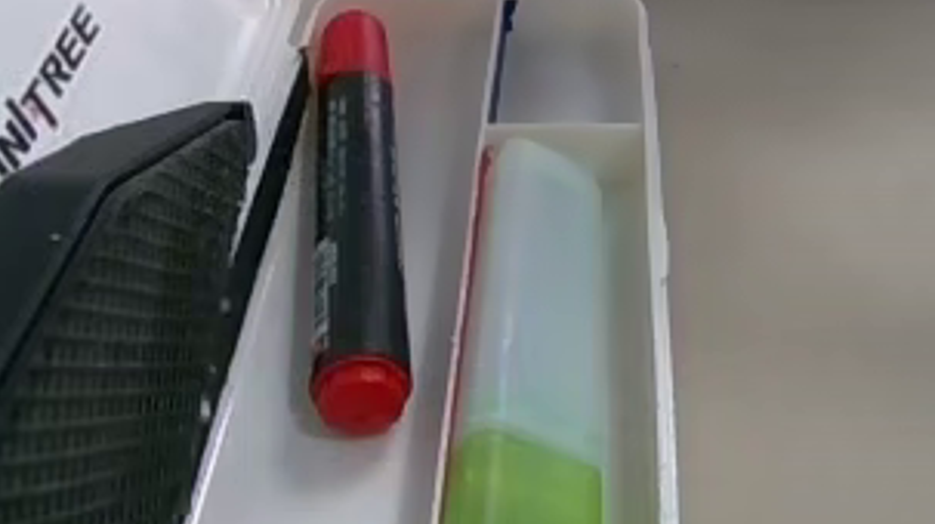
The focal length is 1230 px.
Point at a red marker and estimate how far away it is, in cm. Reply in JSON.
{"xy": [362, 380], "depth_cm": 21.2}
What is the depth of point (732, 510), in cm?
21.1
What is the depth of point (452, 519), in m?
0.19
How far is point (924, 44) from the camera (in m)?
0.31
